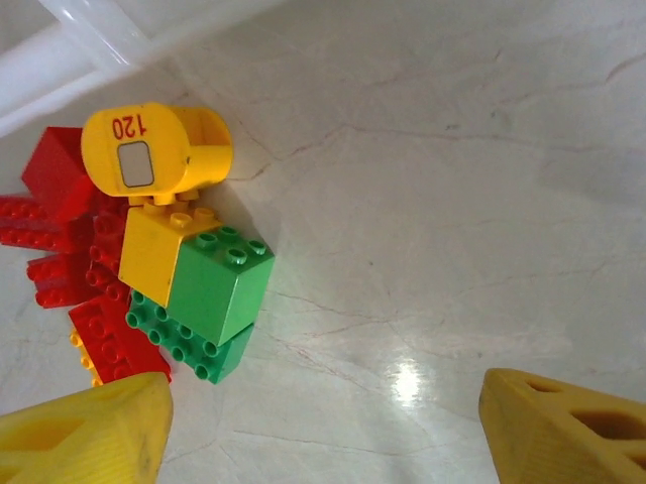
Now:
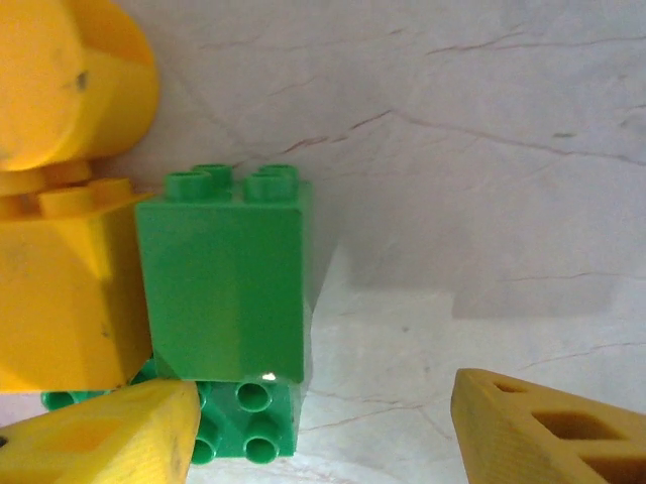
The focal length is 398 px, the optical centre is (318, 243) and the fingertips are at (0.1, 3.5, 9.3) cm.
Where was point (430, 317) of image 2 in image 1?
[385, 255]
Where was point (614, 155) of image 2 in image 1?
[489, 136]
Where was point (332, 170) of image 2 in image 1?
[316, 164]
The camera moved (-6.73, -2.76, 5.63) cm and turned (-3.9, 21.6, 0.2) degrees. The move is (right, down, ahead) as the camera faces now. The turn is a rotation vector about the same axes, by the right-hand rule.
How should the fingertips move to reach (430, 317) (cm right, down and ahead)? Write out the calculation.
Match in image 1: (385, 255)
Lens distortion: small
Without the rotation = (385, 255) rotated by (3.9, -21.6, -0.2) degrees = (233, 228)
Parallax in x = 233 − 430 = -197 px
Pixels from centre = 233 − 318 = -85 px
Depth = (focal length × move right − pixels from centre × move ahead) ÷ parallax = (398 × (-6.73) − (-85) × 5.63) ÷ (-197) = (-2678.54 − (-478.55)) ÷ (-197) = -2199.99 ÷ (-197) = 11.2 cm
Right of the camera = (x − centre x) × depth ÷ focal length = (430 − 318) × 11.2 ÷ 398 = 3.2 cm
Down from the camera = (y − centre y) × depth ÷ focal length = (317 − 243) × 11.2 ÷ 398 = 2.1 cm
Offset = (right, down, depth) − fingertips = (3.2, 2.1, 11.2) − (0.1, 3.5, 9.3) = (3.1, -1.4, 1.9) cm
If I closed now, would that point be between the fingertips? no
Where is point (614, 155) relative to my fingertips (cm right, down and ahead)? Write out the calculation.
Match in image 1: (489, 136)
Lens distortion: small
Without the rotation = (489, 136) rotated by (3.9, -21.6, -0.2) degrees = (331, 116)
Parallax in x = 331 − 614 = -283 px
Pixels from centre = 331 − 318 = 13 px
Depth = (focal length × move right − pixels from centre × move ahead) ÷ parallax = (398 × (-6.73) − 13 × 5.63) ÷ (-283) = (-2678.54 − 73.19) ÷ (-283) = -2751.73 ÷ (-283) = 9.7 cm
Right of the camera = (x − centre x) × depth ÷ focal length = (614 − 318) × 9.7 ÷ 398 = 7.2 cm
Down from the camera = (y − centre y) × depth ÷ focal length = (155 − 243) × 9.7 ÷ 398 = -2.1 cm
Offset = (right, down, depth) − fingertips = (7.2, -2.1, 9.7) − (0.1, 3.5, 9.3) = (7.1, -5.6, 0.4) cm
If I closed now, would that point be between the fingertips? no
